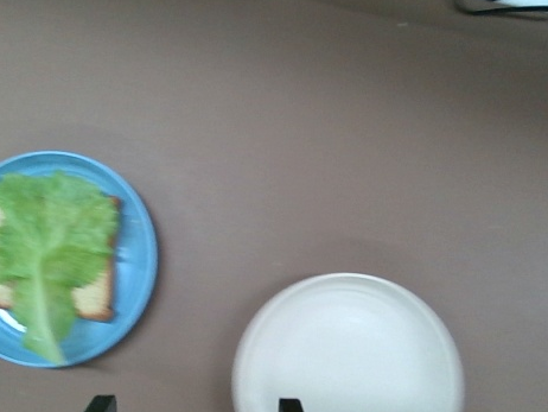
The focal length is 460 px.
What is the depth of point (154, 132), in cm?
45.3
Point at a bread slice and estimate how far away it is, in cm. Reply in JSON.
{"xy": [93, 299], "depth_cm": 41.8}
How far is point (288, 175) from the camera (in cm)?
44.7
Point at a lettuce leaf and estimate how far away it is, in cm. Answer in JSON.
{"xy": [58, 227], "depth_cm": 40.0}
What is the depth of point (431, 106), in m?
0.449
